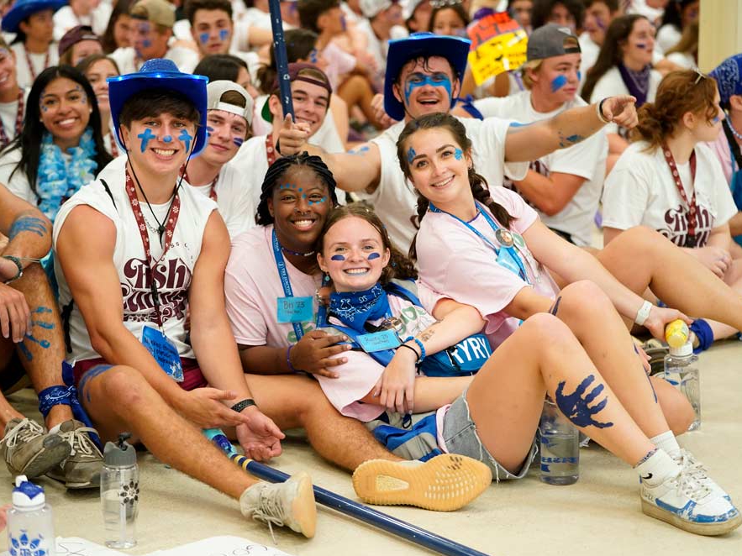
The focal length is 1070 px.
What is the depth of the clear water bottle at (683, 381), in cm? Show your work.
Edges: (683, 345), (691, 431)
Actual size ≈ 28.9 cm
Size in the image = √((691 − 683)² + (431 − 345)²) = 86 px
Distance from the camera = focal length × actual size ÷ size in the image = 1070 × 28.9 ÷ 86 = 359.6 cm
